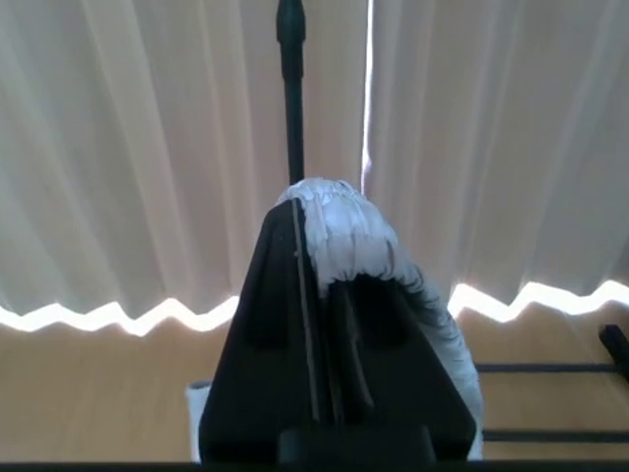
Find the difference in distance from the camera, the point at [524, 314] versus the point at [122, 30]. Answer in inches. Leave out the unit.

17.8

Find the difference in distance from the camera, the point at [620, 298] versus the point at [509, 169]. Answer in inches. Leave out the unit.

9.8

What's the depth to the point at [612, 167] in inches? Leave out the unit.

37.4

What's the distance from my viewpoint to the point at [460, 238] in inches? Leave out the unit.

41.1

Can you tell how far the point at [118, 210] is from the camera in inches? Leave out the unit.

38.5

